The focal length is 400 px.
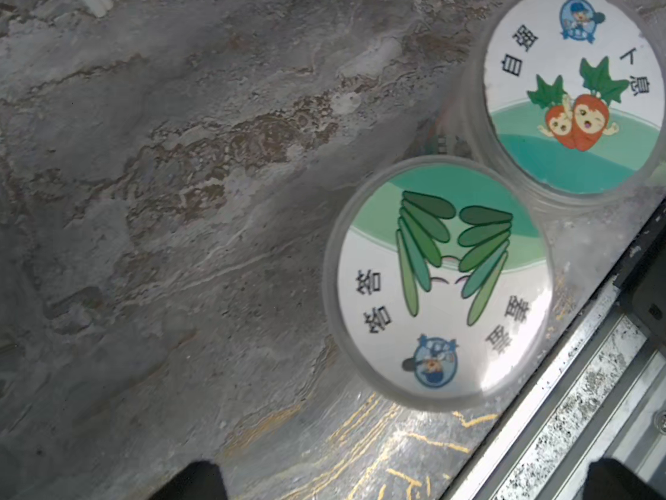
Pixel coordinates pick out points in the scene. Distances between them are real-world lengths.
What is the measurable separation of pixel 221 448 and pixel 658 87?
9.73 inches

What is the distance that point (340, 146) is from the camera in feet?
0.74

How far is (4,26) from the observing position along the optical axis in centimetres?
23.3

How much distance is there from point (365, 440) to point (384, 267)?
11.8cm

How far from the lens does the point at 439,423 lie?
20.9 cm

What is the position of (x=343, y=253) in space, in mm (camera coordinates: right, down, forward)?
(5, 1, 133)

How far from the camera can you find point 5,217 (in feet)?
0.73

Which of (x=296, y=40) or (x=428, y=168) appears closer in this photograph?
(x=428, y=168)

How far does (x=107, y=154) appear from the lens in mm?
226

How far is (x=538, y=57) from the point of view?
0.14 meters

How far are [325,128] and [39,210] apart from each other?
14.4 cm

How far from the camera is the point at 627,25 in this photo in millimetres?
137

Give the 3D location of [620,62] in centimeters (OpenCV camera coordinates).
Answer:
(11.0, -6.7, 13.6)

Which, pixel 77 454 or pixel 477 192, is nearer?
pixel 477 192

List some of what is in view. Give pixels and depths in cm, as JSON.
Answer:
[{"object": "carrot-lidded seed container", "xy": [575, 89], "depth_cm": 13.6}, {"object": "leaf-lidded seed container", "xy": [438, 282], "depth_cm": 13.1}]

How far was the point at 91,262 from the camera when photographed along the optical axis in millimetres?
221
